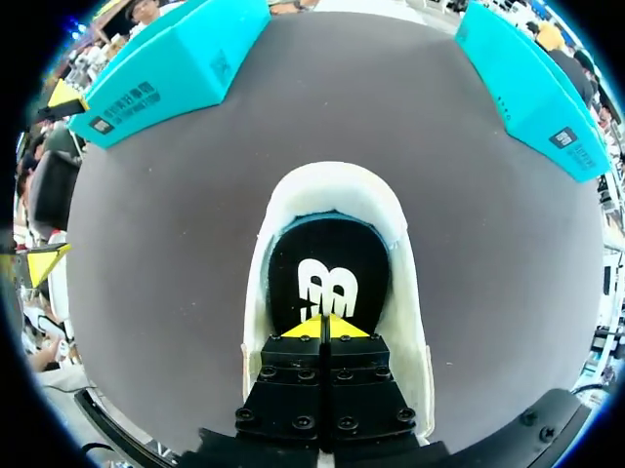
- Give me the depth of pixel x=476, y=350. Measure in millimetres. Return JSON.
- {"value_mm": 160}
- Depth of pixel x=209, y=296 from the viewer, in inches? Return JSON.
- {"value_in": 7}
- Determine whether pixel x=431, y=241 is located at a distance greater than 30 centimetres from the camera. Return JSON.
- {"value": false}
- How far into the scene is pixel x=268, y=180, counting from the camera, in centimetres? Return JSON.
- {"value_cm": 19}
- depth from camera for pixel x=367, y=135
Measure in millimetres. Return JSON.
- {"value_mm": 188}
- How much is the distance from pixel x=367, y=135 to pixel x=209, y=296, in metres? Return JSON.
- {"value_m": 0.23}
